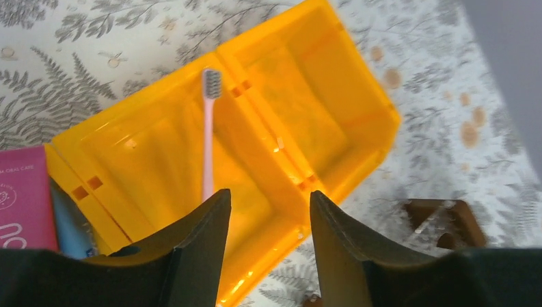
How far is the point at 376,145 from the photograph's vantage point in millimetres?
315

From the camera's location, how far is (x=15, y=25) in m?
0.237

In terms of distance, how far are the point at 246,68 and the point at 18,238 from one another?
23.0 centimetres

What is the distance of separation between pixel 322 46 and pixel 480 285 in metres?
0.286

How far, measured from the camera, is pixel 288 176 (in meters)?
0.230

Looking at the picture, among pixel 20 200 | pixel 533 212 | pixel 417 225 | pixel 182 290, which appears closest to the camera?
pixel 182 290

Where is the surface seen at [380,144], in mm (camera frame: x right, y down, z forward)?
(116, -9, 309)

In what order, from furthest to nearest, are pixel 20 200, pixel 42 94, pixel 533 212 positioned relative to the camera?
pixel 533 212 > pixel 42 94 > pixel 20 200

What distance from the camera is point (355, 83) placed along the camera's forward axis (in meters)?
0.286

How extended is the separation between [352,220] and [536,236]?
57.5 cm

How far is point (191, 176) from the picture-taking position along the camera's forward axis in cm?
27.5

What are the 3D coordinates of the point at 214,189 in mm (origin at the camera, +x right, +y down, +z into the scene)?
(-54, 35, 281)

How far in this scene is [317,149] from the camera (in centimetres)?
33.2

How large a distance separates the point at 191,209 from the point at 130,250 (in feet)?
0.667

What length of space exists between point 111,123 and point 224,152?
11.8 cm

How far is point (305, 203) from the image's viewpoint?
23.6 centimetres

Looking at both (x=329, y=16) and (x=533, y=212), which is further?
(x=533, y=212)

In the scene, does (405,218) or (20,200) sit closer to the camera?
(20,200)

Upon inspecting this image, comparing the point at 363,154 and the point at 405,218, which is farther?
the point at 405,218

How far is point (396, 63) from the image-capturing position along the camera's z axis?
0.396 meters

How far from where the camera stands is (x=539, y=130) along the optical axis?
0.517m

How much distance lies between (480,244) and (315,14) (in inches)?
11.45

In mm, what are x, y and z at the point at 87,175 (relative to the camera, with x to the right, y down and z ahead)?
(-110, 13, 176)
